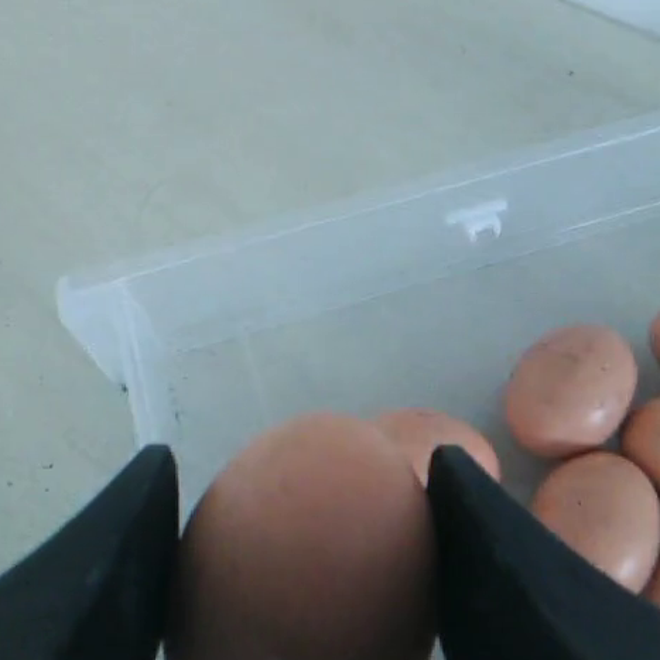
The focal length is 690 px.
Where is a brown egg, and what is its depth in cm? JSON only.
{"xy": [307, 564], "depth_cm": 9.2}
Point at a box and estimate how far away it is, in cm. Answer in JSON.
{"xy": [404, 296], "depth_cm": 32.9}
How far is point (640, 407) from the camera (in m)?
0.26
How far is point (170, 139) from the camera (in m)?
0.39
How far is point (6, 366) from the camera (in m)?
0.32
